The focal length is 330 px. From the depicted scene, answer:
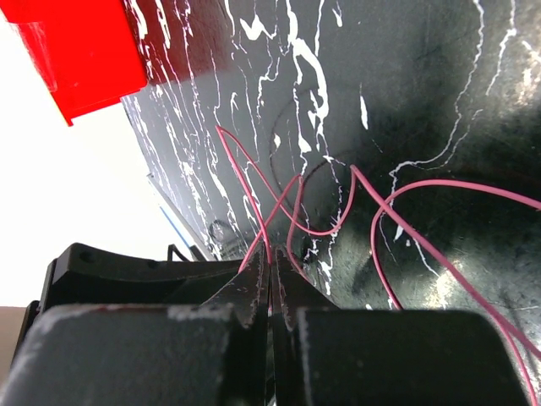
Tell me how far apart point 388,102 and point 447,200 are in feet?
0.104

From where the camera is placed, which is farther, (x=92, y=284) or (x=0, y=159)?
(x=0, y=159)

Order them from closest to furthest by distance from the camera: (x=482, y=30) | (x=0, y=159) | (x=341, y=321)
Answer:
(x=341, y=321) < (x=482, y=30) < (x=0, y=159)

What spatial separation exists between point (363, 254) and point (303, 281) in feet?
0.163

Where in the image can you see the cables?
(439, 181)

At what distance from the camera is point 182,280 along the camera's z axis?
0.169 m

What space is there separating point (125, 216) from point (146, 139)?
281mm

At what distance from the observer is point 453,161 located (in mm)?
84

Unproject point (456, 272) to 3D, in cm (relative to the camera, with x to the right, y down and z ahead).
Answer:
(5.6, 2.0, 10.1)

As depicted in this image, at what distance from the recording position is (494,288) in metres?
0.091

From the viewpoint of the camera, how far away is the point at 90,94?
275 mm

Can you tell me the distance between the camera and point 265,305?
0.080 metres

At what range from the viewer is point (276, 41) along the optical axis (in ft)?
0.401

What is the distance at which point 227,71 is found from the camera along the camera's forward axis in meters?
0.165

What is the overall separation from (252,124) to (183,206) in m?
0.316

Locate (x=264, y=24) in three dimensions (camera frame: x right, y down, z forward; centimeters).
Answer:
(-0.4, -6.8, 12.3)

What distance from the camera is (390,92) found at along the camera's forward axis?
0.297 ft

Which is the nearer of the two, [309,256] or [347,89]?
[347,89]
